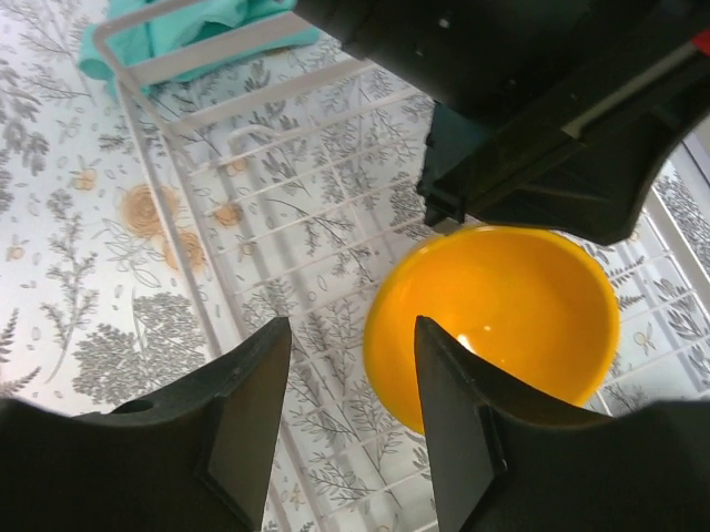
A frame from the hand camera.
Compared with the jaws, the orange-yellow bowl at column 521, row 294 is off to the right.
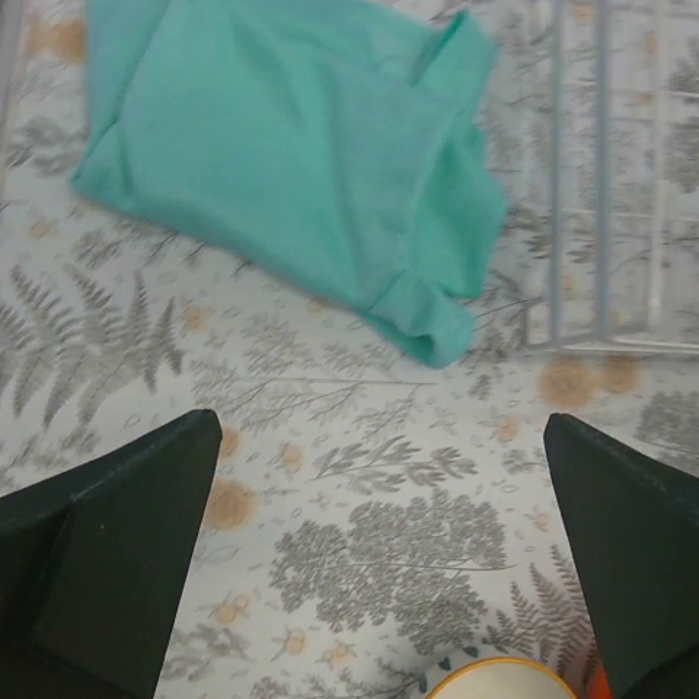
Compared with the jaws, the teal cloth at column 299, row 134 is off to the left.
